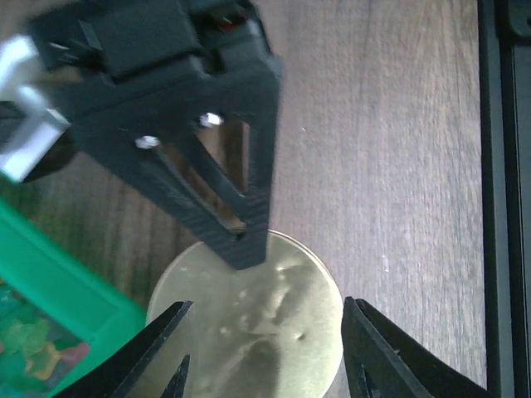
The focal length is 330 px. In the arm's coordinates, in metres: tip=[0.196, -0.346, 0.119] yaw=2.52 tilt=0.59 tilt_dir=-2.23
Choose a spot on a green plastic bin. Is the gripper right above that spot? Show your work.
Green plastic bin: pixel (85, 304)
Going straight down, the gripper lands at: (268, 299)
Gap right in the picture ~ -0.091 m
Gap up in the picture ~ -0.006 m
Picture right, in the arm's axes = (cos(yaw), sin(yaw)) = (cos(2.52), sin(2.52)) = (-0.813, 0.582)
Picture up, in the arm's axes = (-sin(yaw), cos(yaw)) = (-0.582, -0.813)
Move = gap right * picture right + gap up * picture up = -0.091 * (-0.813, 0.582) + (-0.006) * (-0.582, -0.813) = (0.077, -0.048) m
Target = tip + move = (0.196, -0.346) + (0.077, -0.048) = (0.273, -0.394) m
Distance to move = sqrt(0.077**2 + (-0.048)**2) = 0.091 m
Lined up (within 0.02 m)? 0.091 >= 0.02, so no
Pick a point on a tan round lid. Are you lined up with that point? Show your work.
Tan round lid: pixel (260, 333)
Going straight down, the gripper lands at: (268, 299)
Gap right in the picture ~ -0.003 m
Gap up in the picture ~ -0.015 m
Picture right, in the arm's axes = (cos(yaw), sin(yaw)) = (cos(2.52), sin(2.52)) = (-0.813, 0.582)
Picture up, in the arm's axes = (-sin(yaw), cos(yaw)) = (-0.582, -0.813)
Move = gap right * picture right + gap up * picture up = -0.003 * (-0.813, 0.582) + (-0.015) * (-0.582, -0.813) = (0.011, 0.010) m
Target = tip + move = (0.196, -0.346) + (0.011, 0.010) = (0.207, -0.336) m
Distance to move = sqrt(0.011**2 + 0.010**2) = 0.015 m
Lined up (within 0.02 m)? 0.015 < 0.02, so yes
